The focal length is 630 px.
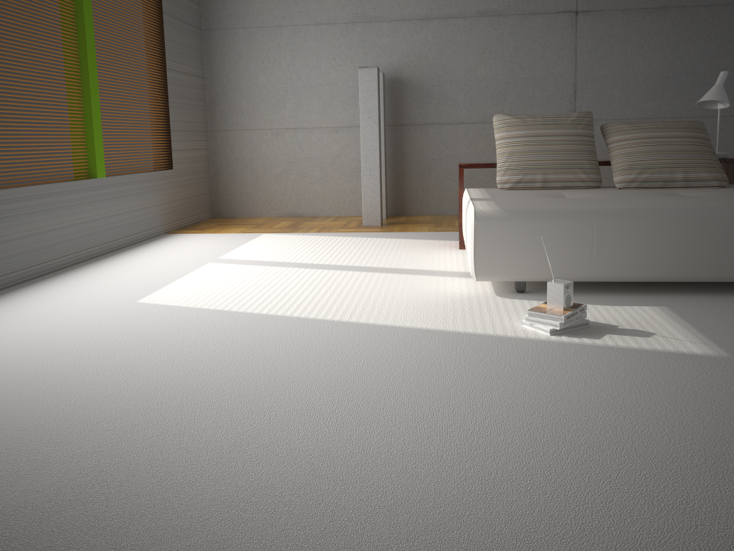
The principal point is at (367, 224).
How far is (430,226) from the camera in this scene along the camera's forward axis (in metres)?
6.76

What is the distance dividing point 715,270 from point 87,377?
3.27m

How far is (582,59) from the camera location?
7265mm

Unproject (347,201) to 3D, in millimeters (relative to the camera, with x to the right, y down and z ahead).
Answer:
(-243, -290, 7819)

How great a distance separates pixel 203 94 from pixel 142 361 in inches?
219

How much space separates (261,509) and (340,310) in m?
1.91

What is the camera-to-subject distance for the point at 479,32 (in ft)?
24.1

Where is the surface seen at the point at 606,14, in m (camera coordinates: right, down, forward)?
(2.71, -2.37, 7.17)

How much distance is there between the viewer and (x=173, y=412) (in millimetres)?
2232

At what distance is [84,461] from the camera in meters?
1.90

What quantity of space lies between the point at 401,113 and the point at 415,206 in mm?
1127

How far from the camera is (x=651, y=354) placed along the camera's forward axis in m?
2.69

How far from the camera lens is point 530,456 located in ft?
6.12

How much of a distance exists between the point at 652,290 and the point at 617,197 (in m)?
0.66

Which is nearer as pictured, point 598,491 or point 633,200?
point 598,491

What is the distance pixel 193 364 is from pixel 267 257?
250cm

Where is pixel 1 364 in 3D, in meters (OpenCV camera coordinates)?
(-1.61, 0.61, 2.78)

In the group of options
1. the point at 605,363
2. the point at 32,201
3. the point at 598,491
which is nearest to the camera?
the point at 598,491

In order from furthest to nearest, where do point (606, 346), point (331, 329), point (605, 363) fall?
point (331, 329), point (606, 346), point (605, 363)

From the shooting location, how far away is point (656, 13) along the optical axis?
7.10 m

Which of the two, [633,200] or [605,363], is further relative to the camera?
[633,200]

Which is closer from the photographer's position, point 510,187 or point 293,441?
point 293,441

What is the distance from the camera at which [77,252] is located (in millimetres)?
5102
